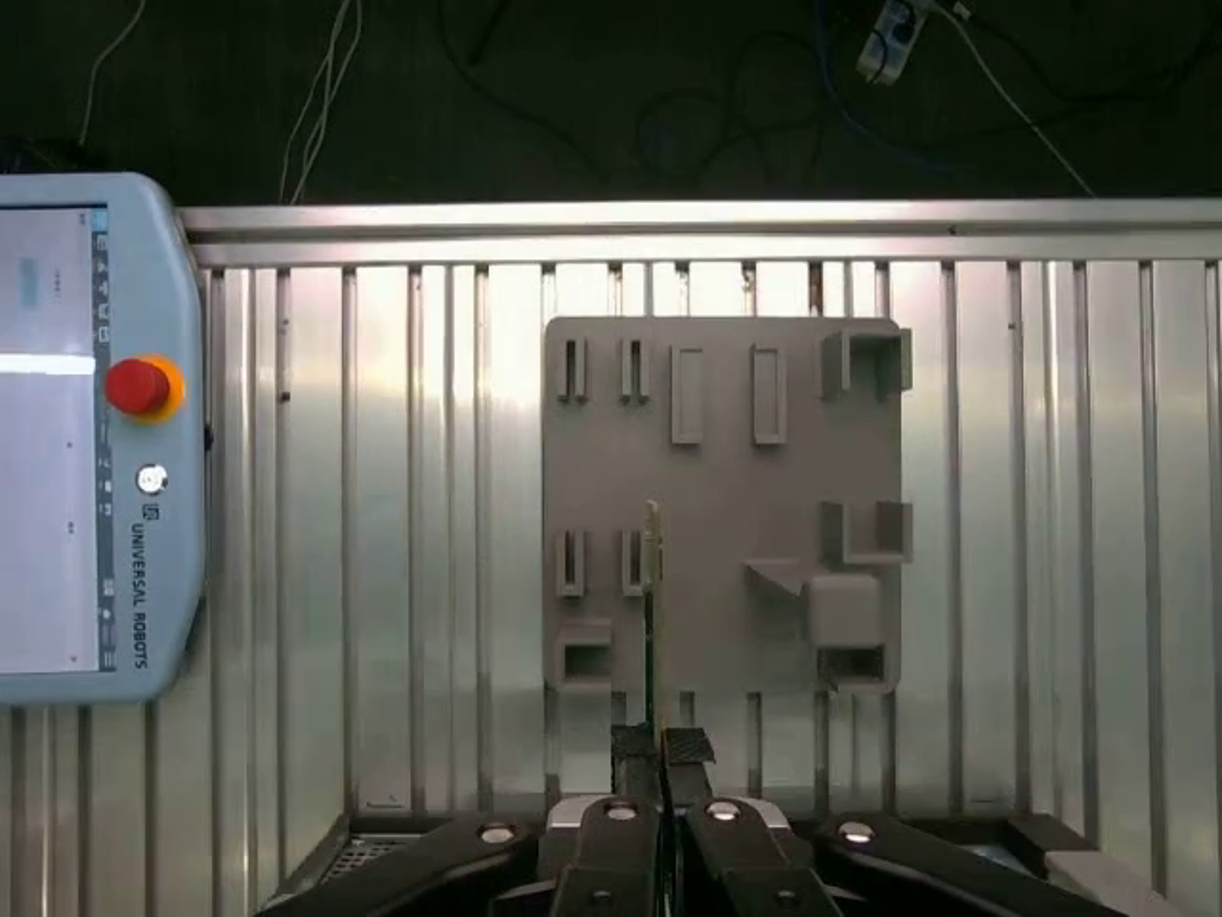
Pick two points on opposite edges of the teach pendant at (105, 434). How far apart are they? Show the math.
Real span ≈ 29.4 cm
Endpoints: (105, 174), (105, 702)
Span in pixels = 702 - 174 = 528 px
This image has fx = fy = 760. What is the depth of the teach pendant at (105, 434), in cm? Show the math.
Depth = focal length · real span / span in pixels = 760 · 29.4 / 528 = 42.3 cm
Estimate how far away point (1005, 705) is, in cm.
44.3
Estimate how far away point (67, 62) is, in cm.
133.3
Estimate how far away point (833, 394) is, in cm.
42.5
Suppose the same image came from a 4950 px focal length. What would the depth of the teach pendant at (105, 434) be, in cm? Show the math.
Depth = focal length · real span / span in pixels = 4950 · 29.4 / 528 = 275.6 cm
